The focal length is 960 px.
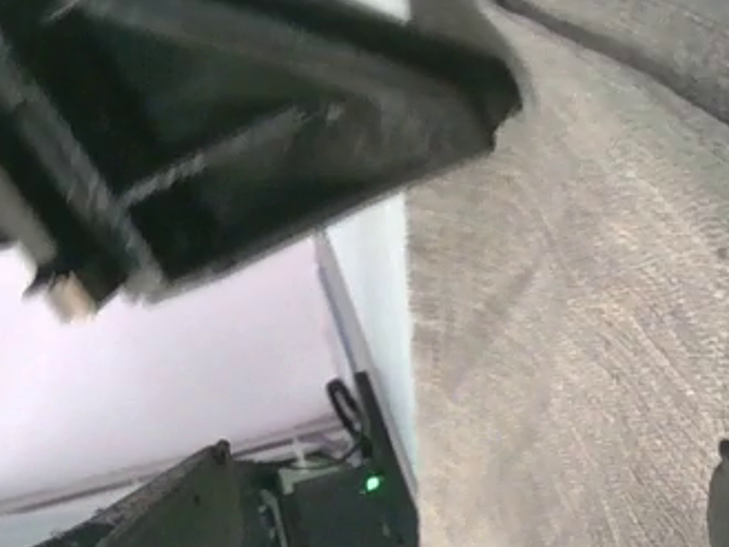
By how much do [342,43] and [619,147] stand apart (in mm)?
78

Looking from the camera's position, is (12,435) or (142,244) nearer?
(142,244)

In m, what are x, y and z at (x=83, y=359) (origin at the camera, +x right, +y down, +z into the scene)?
(-0.249, 0.079, 0.891)

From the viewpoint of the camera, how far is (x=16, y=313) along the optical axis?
2.783 ft

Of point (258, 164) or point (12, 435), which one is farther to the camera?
point (12, 435)

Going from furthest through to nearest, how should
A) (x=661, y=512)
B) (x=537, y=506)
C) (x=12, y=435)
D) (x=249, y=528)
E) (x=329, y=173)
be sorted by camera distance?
(x=12, y=435) > (x=249, y=528) > (x=537, y=506) > (x=329, y=173) > (x=661, y=512)

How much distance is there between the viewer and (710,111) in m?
0.124

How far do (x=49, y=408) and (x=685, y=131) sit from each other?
0.865m

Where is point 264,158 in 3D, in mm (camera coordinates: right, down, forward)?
(-20, -24, 210)

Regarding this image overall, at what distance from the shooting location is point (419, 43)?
0.676 feet

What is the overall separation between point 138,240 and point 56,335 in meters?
0.692

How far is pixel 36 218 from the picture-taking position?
21.7 centimetres

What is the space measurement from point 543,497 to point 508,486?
2.3 cm

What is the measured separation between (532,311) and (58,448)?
32.11 inches

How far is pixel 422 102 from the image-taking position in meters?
0.191

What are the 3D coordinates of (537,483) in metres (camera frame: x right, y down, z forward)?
(0.042, 0.051, 0.228)

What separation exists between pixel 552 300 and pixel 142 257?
89 millimetres

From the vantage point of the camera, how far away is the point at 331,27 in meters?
0.210

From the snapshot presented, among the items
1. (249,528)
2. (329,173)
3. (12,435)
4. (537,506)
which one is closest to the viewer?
(329,173)

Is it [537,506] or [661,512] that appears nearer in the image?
[661,512]

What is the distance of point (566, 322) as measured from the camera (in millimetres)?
194

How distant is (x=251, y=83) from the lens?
0.202 meters

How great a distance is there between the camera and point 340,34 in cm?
21.0
